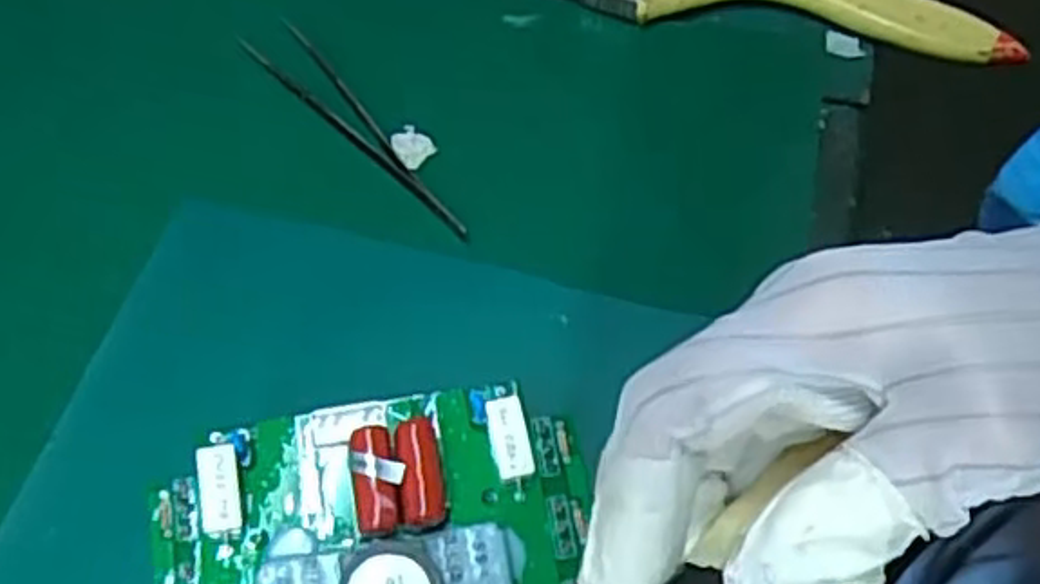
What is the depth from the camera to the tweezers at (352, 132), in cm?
41.5
